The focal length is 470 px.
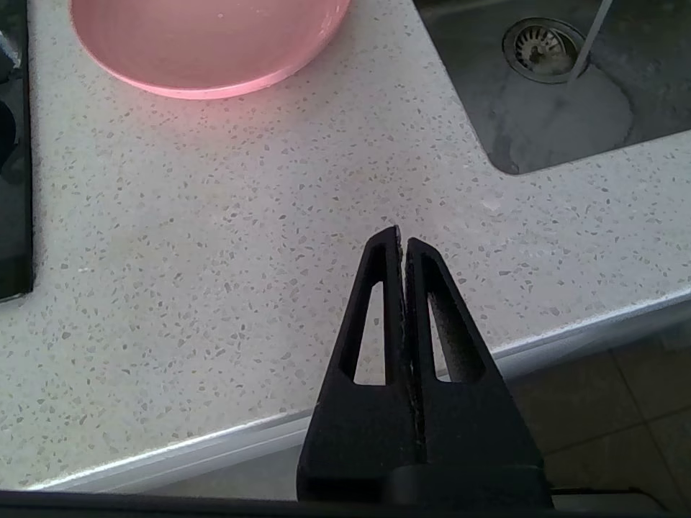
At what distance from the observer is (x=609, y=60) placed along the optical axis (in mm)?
608

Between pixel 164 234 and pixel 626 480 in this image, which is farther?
pixel 626 480

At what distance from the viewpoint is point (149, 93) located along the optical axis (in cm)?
32.5

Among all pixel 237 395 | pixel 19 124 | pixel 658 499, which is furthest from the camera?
pixel 658 499

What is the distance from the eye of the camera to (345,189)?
295 mm

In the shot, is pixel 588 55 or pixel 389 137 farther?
pixel 588 55

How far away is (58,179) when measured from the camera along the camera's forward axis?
0.302 metres

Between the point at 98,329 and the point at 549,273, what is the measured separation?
26.2 cm

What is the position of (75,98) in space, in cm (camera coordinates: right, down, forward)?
(-18.6, -11.1, 32.4)

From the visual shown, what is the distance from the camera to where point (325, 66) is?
334 millimetres

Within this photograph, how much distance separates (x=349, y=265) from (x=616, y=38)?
23.12 inches

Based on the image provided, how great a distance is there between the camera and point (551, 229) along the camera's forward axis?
0.924 feet

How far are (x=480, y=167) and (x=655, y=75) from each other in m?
0.468

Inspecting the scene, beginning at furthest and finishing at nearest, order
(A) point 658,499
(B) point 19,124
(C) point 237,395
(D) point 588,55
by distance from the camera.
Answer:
(A) point 658,499 > (D) point 588,55 > (B) point 19,124 > (C) point 237,395

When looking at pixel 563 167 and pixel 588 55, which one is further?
pixel 588 55

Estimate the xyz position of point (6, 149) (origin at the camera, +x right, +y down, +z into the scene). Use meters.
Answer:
(-0.221, -0.072, 0.306)

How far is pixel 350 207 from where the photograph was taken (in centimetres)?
29.1

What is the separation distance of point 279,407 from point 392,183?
0.495 feet

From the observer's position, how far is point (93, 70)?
333mm

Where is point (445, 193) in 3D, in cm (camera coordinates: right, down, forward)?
(6.3, -4.1, 29.3)

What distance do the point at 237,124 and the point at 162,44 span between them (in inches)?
3.56

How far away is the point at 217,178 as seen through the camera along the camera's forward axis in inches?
11.80

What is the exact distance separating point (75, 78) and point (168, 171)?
10.8cm
